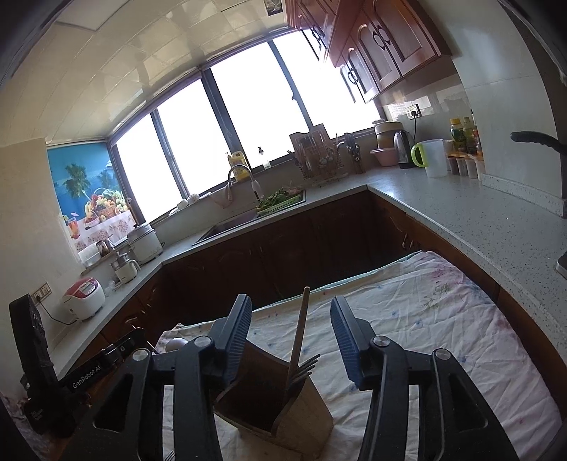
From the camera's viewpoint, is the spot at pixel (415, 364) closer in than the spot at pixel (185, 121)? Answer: yes
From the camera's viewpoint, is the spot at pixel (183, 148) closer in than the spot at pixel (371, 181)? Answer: no
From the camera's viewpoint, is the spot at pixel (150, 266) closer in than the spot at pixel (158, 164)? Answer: yes
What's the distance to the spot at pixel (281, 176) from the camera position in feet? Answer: 5.3 feet or so.
